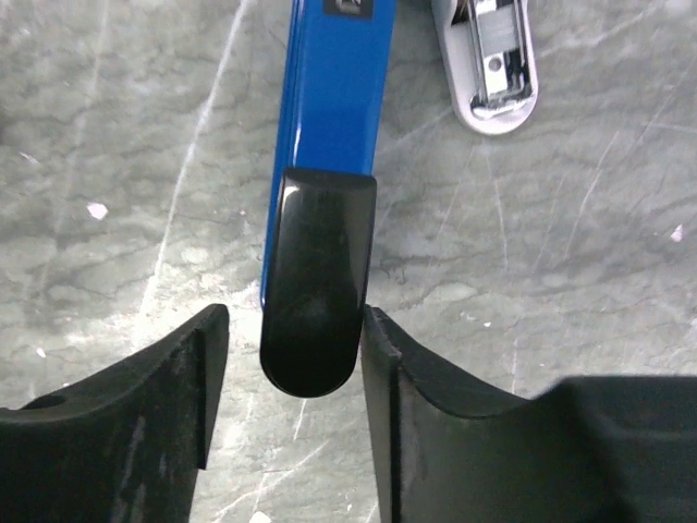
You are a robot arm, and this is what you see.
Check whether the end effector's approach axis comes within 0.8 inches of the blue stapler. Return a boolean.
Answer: False
